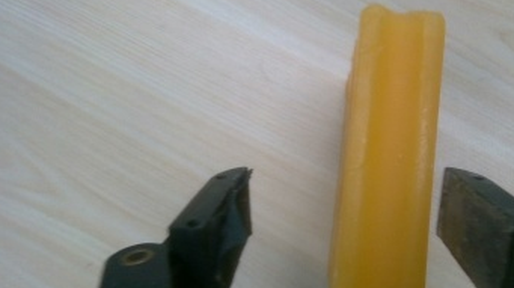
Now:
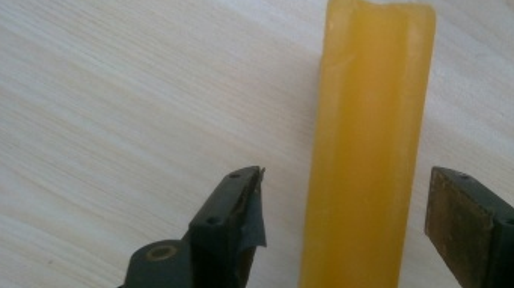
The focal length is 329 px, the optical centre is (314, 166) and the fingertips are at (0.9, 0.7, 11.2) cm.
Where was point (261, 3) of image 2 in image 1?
[296, 40]
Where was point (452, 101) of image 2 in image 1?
[461, 117]
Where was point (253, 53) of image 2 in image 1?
[289, 78]
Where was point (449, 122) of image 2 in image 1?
[459, 134]
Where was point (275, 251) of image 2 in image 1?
[304, 256]
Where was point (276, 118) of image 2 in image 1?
[308, 132]
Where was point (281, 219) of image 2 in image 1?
[309, 224]
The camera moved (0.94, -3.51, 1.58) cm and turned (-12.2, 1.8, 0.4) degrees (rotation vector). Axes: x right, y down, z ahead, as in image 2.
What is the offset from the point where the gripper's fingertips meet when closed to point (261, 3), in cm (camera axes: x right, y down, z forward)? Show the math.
Match in image 1: (296, 40)
Lens distortion: small
Corrected for the turn = (296, 40) rotated by (12.2, -1.8, -0.4) degrees = (282, -49)
Parallax in y = -49 - 3 = -52 px
Pixels from centre = -49 - 166 = -215 px
Depth = (focal length * move down - pixels from centre * move ahead) / parallax = (329 * (-3.51) - (-215) * 1.58) / (-52) = (-1154.79 - (-339.7)) / (-52) = -815.09 / (-52) = 15.7 cm
Right of the camera = (x - centre x) * depth / focal length = (261 - 314) * 15.7 / 329 = -2.5 cm
Down from the camera = (y - centre y) * depth / focal length = (3 - 166) * 15.7 / 329 = -7.8 cm
From the fingertips = (right, down, depth) - fingertips = (-2.5, -7.8, 15.7) - (0.9, 0.7, 11.2) = (-3.4, -8.5, 4.5) cm
Is that point where the fingertips would close? no
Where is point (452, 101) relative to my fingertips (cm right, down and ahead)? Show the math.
Match in image 1: (461, 117)
Lens distortion: small
Corrected for the turn = (461, 117) rotated by (12.2, -1.8, -0.4) degrees = (456, 42)
Parallax in y = 42 - 101 = -59 px
Pixels from centre = 42 - 166 = -124 px
Depth = (focal length * move down - pixels from centre * move ahead) / parallax = (329 * (-3.51) - (-124) * 1.58) / (-59) = (-1154.79 - (-195.92)) / (-59) = -958.87 / (-59) = 16.3 cm
Right of the camera = (x - centre x) * depth / focal length = (452 - 314) * 16.3 / 329 = 6.8 cm
Down from the camera = (y - centre y) * depth / focal length = (101 - 166) * 16.3 / 329 = -3.2 cm
From the fingertips = (right, down, depth) - fingertips = (6.8, -3.2, 16.3) - (0.9, 0.7, 11.2) = (5.9, -3.9, 5.1) cm
Is that point where the fingertips would close? no
